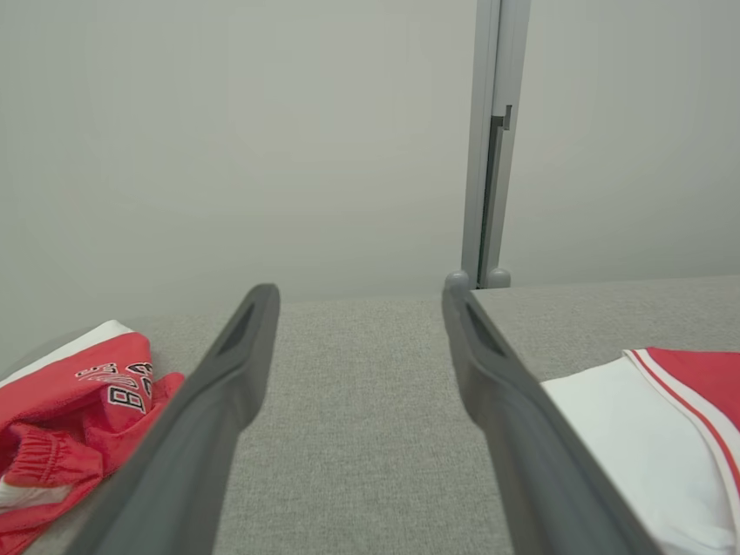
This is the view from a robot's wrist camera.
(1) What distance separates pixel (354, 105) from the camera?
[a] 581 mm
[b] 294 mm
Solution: [a] 581 mm
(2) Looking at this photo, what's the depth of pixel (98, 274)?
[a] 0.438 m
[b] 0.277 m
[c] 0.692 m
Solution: [c] 0.692 m
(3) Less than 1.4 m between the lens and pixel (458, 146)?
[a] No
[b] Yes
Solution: [b] Yes
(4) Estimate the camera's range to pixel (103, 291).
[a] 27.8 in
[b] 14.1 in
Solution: [a] 27.8 in
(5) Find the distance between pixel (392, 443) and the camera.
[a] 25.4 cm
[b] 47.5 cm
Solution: [a] 25.4 cm
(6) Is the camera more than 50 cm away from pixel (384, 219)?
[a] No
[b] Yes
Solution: [b] Yes
